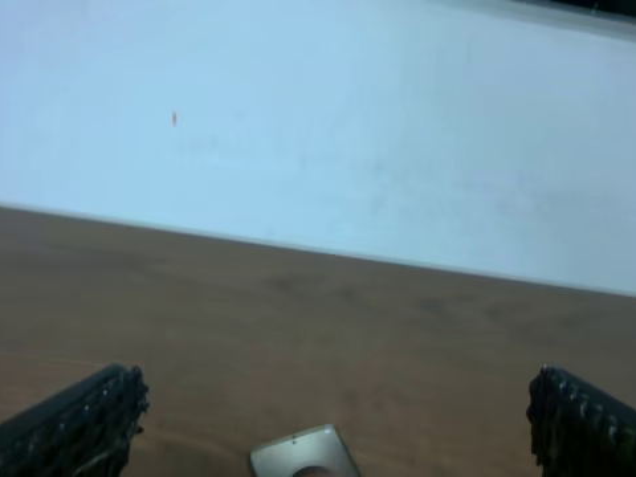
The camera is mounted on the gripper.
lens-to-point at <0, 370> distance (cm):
39
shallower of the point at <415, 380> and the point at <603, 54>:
point at <415, 380>
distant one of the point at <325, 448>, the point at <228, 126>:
point at <228, 126>
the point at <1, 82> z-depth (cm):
56
